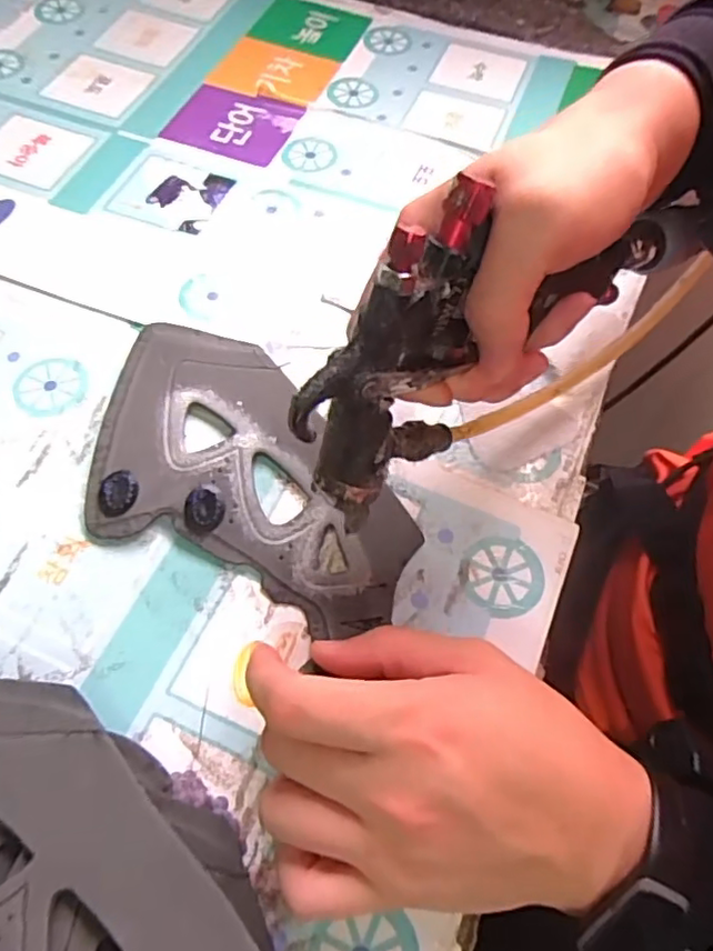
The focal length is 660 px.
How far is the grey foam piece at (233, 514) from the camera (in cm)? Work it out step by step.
Edge pixels: (106, 408), (417, 551)
Actual span ≈ 17.6 cm
Span in pixels = √((417 - 106)² + (551 - 408)²) = 342 px
Depth = focal length · actual span / span in pixels = 660 · 17.6 / 342 = 34.0 cm
